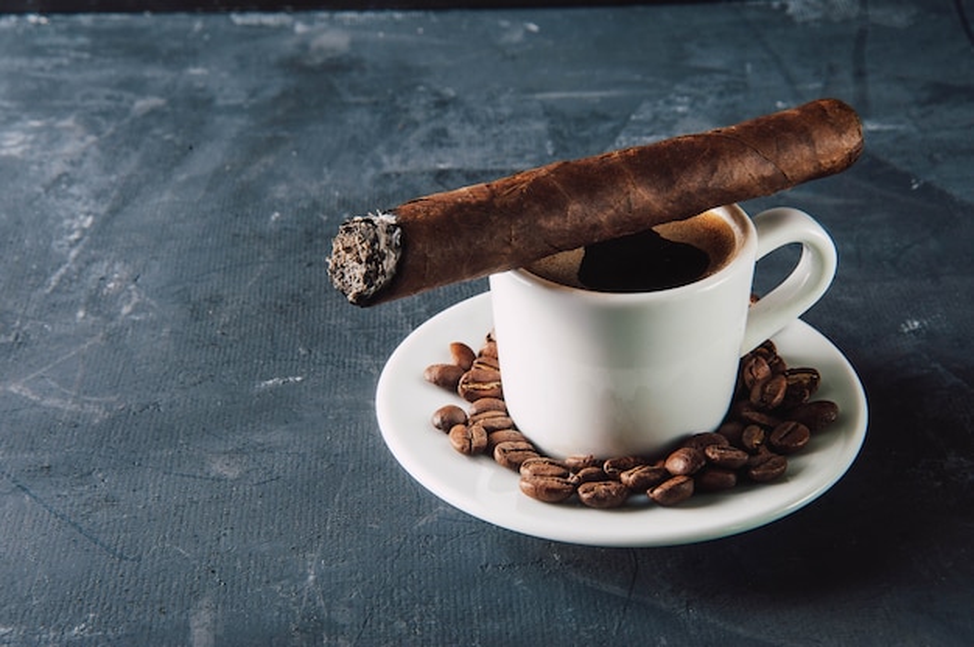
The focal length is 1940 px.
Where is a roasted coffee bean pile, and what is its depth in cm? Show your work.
Location: (660, 478)
Opposite edges: (433, 425), (828, 425)
Size in the image = 828 - 433 = 395 px
Physical size ≈ 9.6 cm
Distance = focal length · physical size / size in the image = 1940 · 9.6 / 395 = 47.1 cm
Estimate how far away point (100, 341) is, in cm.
57.1
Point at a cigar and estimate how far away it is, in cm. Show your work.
Location: (585, 202)
Opposite edges: (329, 272), (861, 128)
Size in the image = √((861 - 329)² + (272 - 128)²) = 551 px
Physical size ≈ 12.7 cm
Distance = focal length · physical size / size in the image = 1940 · 12.7 / 551 = 44.7 cm
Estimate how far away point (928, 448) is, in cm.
50.1
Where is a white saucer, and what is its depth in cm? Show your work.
Location: (590, 523)
Opposite edges: (385, 434), (847, 467)
Size in the image = √((847 - 385)² + (467 - 434)²) = 463 px
Physical size ≈ 11.0 cm
Distance = focal length · physical size / size in the image = 1940 · 11.0 / 463 = 46.1 cm
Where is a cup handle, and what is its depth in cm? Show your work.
Location: (797, 280)
Opposite edges: (746, 353), (806, 213)
Size in the image = √((806 - 746)² + (353 - 213)²) = 152 px
Physical size ≈ 3.8 cm
Distance = focal length · physical size / size in the image = 1940 · 3.8 / 152 = 48.5 cm
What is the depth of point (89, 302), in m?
0.592
